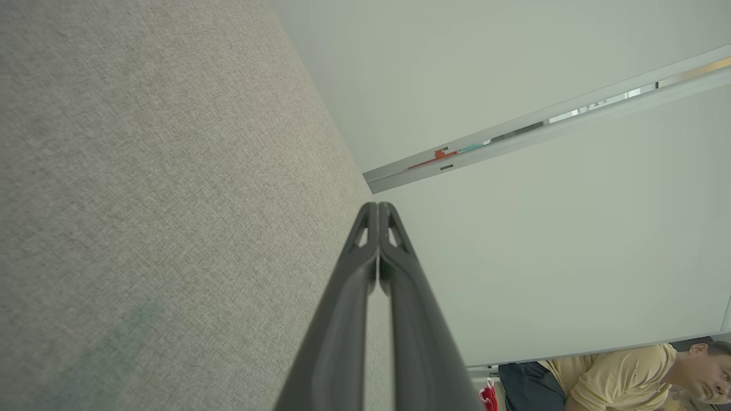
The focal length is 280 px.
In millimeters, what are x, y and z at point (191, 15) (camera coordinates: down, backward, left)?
(-143, -212, 138)

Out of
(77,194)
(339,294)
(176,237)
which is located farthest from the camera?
(176,237)

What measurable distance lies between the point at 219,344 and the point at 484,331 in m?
1.187

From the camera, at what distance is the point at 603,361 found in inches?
42.39

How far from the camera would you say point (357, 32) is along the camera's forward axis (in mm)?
626

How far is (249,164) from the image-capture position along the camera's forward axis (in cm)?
21.8

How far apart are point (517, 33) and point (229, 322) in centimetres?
72.1

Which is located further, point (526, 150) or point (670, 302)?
point (670, 302)

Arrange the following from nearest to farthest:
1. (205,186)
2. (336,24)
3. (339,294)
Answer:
(339,294) < (205,186) < (336,24)

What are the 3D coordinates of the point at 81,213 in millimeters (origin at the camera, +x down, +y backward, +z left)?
(8, -119, 128)

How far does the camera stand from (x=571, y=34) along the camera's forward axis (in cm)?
56.9

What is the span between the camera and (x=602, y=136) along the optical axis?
2.202 ft

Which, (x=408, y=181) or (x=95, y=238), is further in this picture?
(x=408, y=181)

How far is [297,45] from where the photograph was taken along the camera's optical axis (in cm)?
65.4

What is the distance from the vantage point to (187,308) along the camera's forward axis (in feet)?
0.487

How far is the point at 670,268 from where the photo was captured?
0.836 meters

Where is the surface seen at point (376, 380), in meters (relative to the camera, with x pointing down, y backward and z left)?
(0.198, -0.295, -0.011)

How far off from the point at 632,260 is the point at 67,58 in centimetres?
124.2

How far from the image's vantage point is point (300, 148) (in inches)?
11.59

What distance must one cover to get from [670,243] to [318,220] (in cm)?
109.4

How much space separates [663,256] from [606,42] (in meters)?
0.704

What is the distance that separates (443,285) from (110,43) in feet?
3.379

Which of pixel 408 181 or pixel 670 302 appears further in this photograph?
pixel 670 302
